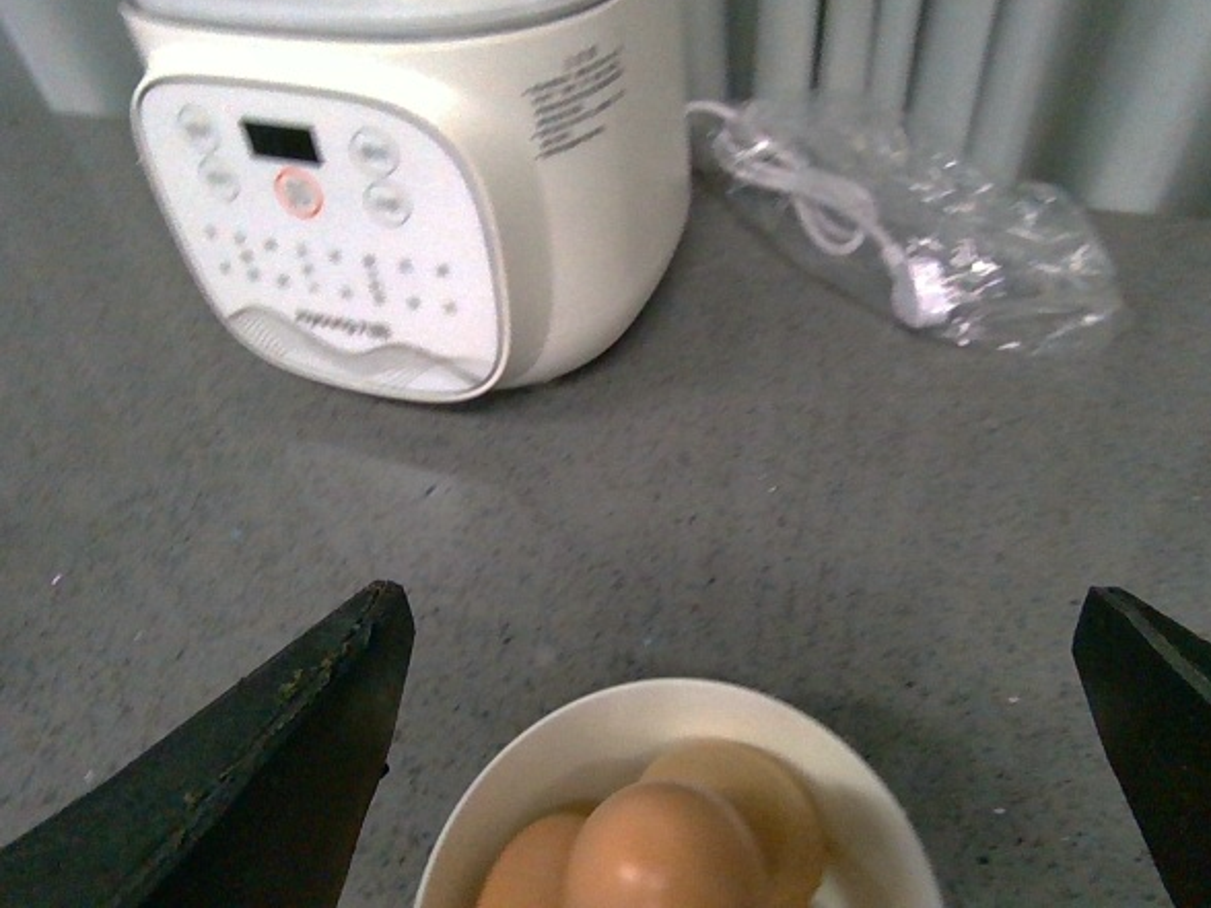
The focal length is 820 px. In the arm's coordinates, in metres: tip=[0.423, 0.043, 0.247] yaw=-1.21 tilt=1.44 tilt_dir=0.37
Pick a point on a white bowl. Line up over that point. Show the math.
White bowl: at (587, 748)
Spot straight below the gripper: (726, 900)
Error right in the image: about -0.034 m
Error up in the image: about 0.054 m
Image right, in the arm's axes = (cos(yaw), sin(yaw)) = (cos(-1.21), sin(-1.21)) = (0.353, -0.936)
Image up, in the arm's axes = (-sin(yaw), cos(yaw)) = (0.936, 0.353)
Move = error right * image right + error up * image up = -0.034 * (0.353, -0.936) + 0.054 * (0.936, 0.353) = (0.039, 0.051) m
New position = tip + move = (0.423, 0.043) + (0.039, 0.051) = (0.462, 0.094) m
Length of the move = sqrt(0.039^2 + 0.051^2) = 0.064 m
Lined up before the move (within 0.02 m)? 0.064 >= 0.02, so no
